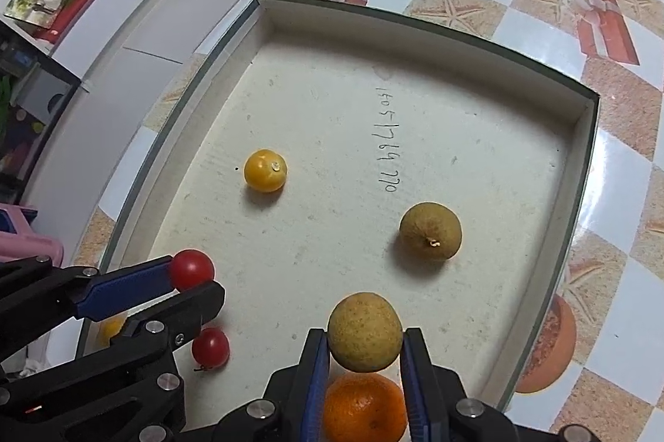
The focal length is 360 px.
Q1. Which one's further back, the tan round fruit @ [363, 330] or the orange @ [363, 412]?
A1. The orange.

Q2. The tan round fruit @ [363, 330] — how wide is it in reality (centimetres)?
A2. 2.4 centimeters.

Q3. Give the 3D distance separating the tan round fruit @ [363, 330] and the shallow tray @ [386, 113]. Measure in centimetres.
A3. 12.9 centimeters.

